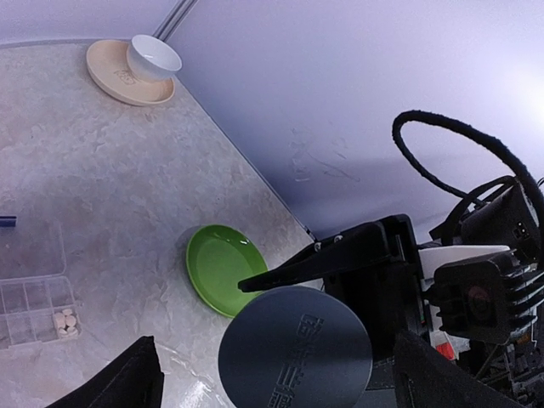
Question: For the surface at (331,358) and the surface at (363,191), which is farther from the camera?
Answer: the surface at (363,191)

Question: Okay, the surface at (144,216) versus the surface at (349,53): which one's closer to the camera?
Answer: the surface at (144,216)

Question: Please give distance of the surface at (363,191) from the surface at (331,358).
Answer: roughly 630mm

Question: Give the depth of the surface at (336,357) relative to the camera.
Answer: roughly 87mm

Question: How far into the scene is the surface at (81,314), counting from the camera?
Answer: roughly 256mm

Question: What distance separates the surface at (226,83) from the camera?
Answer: roughly 706mm

